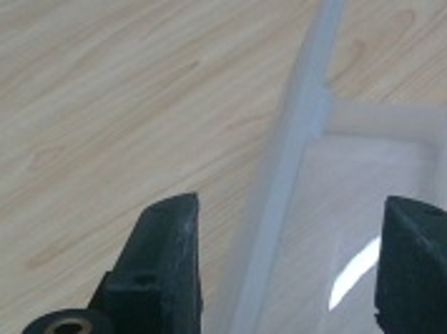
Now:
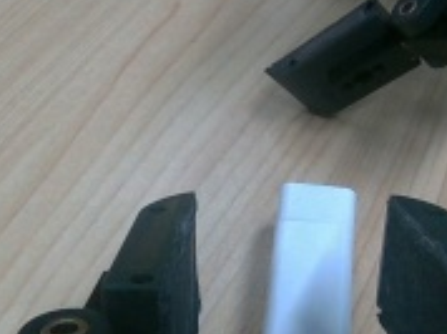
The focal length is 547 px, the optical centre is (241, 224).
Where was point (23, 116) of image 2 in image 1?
out of view
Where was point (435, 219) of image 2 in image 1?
on the gripper
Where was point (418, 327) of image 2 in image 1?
on the gripper
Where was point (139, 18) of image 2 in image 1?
out of view
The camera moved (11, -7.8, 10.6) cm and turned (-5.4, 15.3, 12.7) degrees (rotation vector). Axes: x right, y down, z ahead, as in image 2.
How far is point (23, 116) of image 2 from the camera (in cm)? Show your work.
Same point in image 1: out of view, so can't triangulate
Depth by eye ≈ 18.2 cm
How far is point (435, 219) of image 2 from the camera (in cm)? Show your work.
Same point in image 1: it moves with the camera, so can't triangulate
Depth by eye ≈ 9.3 cm
